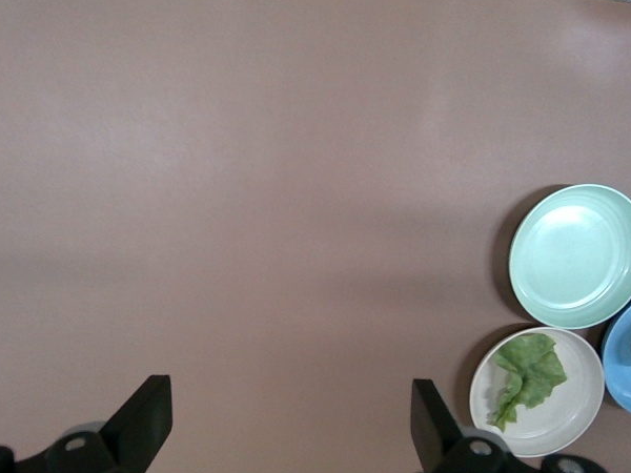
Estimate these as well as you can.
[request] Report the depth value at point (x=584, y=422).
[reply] 57.5 centimeters
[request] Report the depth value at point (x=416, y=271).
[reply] 54.5 centimeters
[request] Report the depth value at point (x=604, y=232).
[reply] 54.6 centimeters
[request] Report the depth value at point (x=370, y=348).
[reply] 55.6 centimeters
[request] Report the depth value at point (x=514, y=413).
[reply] 56.7 centimeters
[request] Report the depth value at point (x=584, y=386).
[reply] 57.4 centimeters
